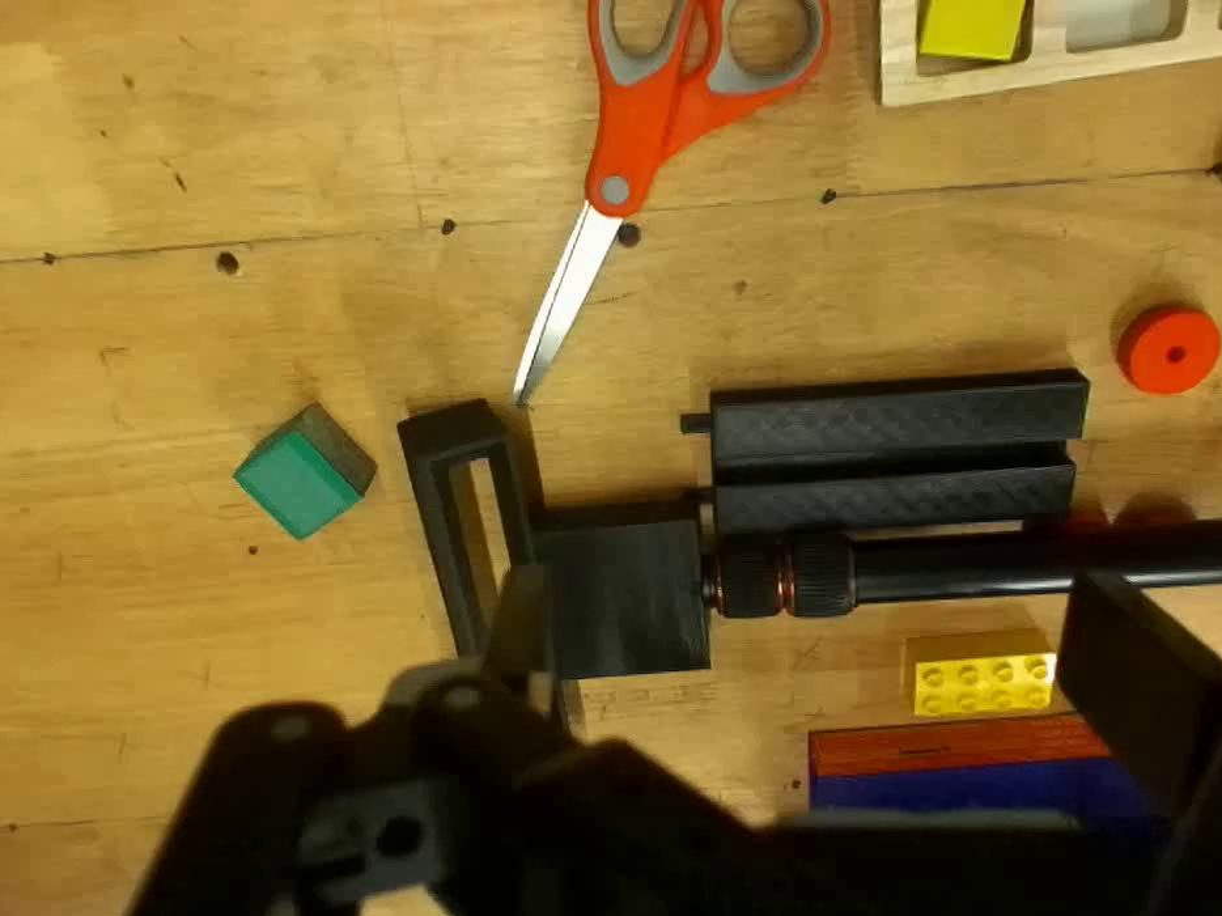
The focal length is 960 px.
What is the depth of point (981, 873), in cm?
8.9
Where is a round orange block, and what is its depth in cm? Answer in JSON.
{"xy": [1170, 350], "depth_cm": 38.2}
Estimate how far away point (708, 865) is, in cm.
8.1
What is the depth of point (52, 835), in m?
0.529
